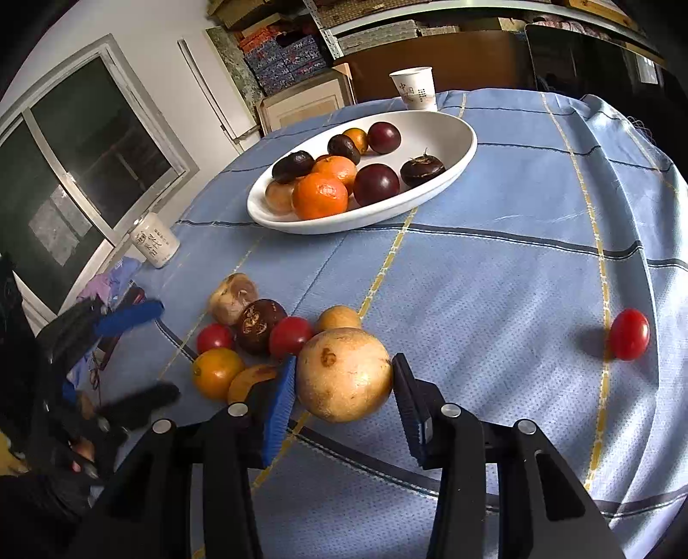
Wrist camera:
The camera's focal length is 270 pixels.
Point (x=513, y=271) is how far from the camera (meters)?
approximately 0.144 meters
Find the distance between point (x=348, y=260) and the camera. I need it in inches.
approximately 8.0 inches
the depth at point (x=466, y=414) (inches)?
approximately 2.9 inches
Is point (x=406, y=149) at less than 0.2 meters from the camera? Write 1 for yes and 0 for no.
0
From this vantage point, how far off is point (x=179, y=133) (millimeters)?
approximately 1023 millimeters
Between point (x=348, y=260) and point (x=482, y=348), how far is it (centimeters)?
approximately 11.9 centimeters
